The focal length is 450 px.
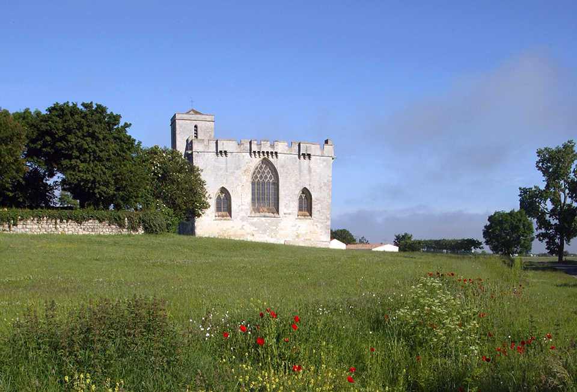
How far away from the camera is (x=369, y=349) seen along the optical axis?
645 cm

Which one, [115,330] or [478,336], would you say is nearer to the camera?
[115,330]

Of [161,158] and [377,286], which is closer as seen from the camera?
[377,286]

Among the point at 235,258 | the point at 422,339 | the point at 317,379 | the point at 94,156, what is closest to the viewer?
the point at 317,379

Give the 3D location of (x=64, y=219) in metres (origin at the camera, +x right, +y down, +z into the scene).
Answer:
(-13.85, 1.47, 28.11)

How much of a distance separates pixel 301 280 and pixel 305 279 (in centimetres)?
27

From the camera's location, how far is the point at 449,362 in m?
6.03

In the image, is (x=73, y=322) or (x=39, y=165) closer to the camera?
(x=73, y=322)

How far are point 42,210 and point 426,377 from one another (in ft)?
90.4

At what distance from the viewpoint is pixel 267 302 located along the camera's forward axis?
26.5ft

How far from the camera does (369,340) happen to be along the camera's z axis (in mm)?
6719

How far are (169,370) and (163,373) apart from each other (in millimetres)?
93

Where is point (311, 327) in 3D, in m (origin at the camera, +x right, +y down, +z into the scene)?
(0.34, 1.93, 6.64)

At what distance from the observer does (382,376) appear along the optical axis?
5906 millimetres

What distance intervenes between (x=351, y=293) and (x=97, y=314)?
6.30m

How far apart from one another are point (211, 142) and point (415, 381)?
3720 cm

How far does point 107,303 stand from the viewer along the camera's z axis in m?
5.79

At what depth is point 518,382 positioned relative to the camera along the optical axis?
5.12 metres

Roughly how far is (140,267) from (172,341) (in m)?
11.3

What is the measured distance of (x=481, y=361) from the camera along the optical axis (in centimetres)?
623

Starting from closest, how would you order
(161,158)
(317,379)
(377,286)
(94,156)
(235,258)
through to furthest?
(317,379) < (377,286) < (235,258) < (94,156) < (161,158)

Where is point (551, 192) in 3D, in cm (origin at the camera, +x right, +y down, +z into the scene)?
(2335, -29, 4034)

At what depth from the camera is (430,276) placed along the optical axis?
1071 centimetres
